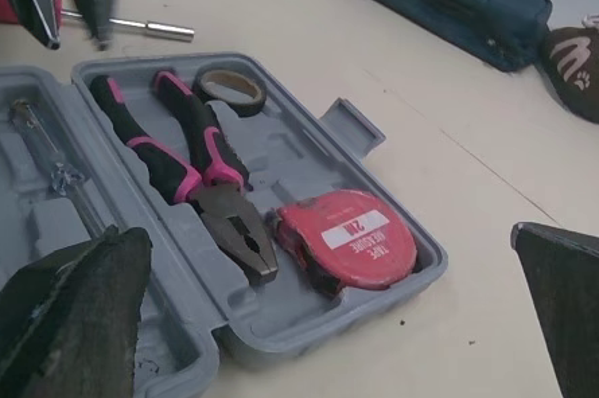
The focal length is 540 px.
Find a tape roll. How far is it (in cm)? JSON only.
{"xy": [241, 92], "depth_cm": 33.6}
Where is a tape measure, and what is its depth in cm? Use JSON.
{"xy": [346, 238], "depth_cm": 24.5}
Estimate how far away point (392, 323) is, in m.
0.25
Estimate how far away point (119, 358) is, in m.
0.08
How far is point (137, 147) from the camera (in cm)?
25.7
